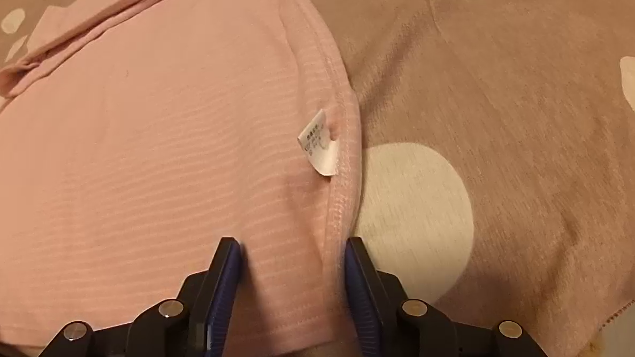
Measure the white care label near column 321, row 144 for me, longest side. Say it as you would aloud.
Two centimetres.
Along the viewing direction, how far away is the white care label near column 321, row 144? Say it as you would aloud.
Thirteen centimetres.
